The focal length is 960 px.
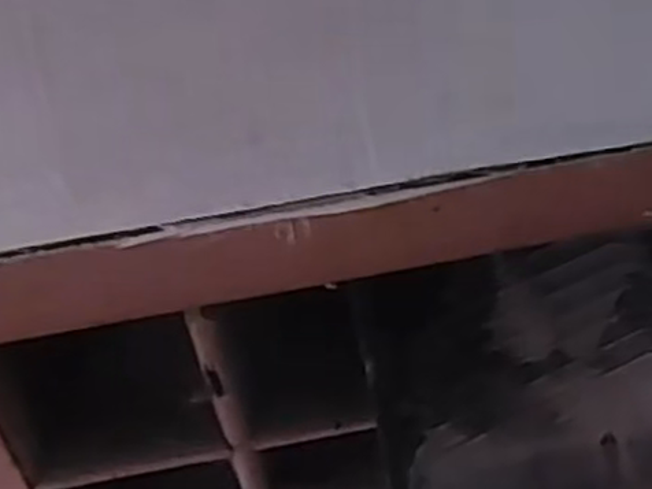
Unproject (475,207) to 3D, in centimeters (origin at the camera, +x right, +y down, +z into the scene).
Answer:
(6.0, -1.4, 37.0)

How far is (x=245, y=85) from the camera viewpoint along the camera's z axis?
1.034 feet

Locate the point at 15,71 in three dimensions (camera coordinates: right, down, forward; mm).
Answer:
(-95, -53, 306)

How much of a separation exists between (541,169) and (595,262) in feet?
0.422

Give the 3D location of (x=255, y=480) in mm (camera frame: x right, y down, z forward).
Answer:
(-33, 114, 467)

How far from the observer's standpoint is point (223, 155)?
32.9cm

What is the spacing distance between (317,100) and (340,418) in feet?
0.608

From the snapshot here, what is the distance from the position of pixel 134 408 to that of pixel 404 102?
206 millimetres

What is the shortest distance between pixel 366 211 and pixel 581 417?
0.518 ft

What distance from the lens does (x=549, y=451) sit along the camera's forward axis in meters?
0.438

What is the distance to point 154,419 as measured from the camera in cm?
45.5

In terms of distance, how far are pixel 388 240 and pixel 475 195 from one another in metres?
0.039

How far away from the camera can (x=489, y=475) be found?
0.436m

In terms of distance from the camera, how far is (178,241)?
36.7 cm

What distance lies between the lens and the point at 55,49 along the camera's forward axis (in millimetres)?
302

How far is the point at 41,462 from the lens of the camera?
43.5 cm

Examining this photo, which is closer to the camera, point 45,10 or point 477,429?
point 45,10

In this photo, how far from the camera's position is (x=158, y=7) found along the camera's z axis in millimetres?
298

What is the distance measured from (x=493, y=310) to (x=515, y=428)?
0.059 meters
